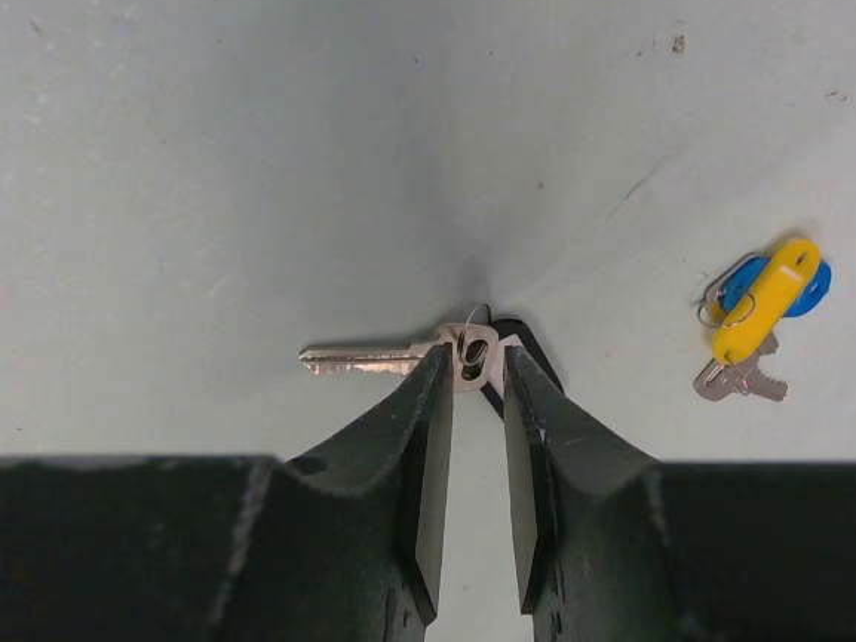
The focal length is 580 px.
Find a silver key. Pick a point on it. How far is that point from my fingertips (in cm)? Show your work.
Where the fingertips would meet: at (476, 355), depth ≈ 14.9 cm
Silver key: at (472, 366), depth ≈ 16.6 cm
Ahead = object depth - fingertip depth = 16.6 - 14.9 = 1.7 cm
Right of the fingertips ≈ -0.1 cm
Down from the fingertips ≈ 0.5 cm
Straight-line distance = √(ahead² + right² + down²) = √(1.7² + (-0.1)² + 0.5²) = 1.8 cm
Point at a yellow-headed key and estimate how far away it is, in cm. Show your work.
Position in the image: (789, 272)
Edge pixels: (719, 362), (812, 242)
Size in pixels = √((812 - 719)² + (362 - 242)²) = 152 px
Real size ≈ 4.8 cm
Depth = focal length · real size / size in pixels = 580 · 4.8 / 152 = 18.3 cm
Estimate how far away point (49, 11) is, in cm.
9.5
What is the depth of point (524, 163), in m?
0.140
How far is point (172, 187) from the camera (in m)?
0.116
